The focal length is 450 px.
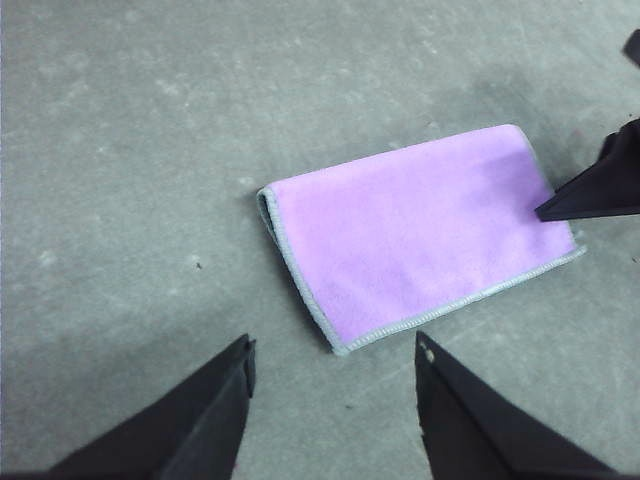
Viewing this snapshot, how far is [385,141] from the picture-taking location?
372mm

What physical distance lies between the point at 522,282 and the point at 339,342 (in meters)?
0.164

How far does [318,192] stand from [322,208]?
0.012 m

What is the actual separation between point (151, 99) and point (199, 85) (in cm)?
3.7

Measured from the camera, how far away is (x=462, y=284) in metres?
0.326

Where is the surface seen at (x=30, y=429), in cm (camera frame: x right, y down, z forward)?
(-14.7, 9.3, 22.1)

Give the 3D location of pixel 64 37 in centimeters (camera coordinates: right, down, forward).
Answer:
(-19.3, -14.6, 32.8)

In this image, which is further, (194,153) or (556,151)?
(556,151)

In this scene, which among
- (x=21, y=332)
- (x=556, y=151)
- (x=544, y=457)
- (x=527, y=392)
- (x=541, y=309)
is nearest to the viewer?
(x=544, y=457)

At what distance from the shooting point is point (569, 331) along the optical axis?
0.340 meters

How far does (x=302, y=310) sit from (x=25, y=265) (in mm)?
158

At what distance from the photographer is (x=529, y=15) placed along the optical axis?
0.522 meters

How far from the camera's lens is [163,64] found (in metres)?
0.342

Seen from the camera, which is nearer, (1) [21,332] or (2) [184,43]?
(1) [21,332]

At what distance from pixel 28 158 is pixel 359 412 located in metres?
0.254

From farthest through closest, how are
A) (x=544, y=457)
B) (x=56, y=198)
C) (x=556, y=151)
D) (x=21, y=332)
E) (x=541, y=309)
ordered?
(x=556, y=151), (x=541, y=309), (x=56, y=198), (x=21, y=332), (x=544, y=457)

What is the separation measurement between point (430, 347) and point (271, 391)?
0.165 metres

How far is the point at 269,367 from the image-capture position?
26.6cm

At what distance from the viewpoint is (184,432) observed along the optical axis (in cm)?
7.9

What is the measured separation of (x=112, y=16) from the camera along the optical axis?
0.349 metres

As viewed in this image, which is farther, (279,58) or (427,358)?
(279,58)

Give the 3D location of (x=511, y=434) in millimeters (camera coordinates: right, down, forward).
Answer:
(31, 34, 79)

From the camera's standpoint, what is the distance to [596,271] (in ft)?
1.233
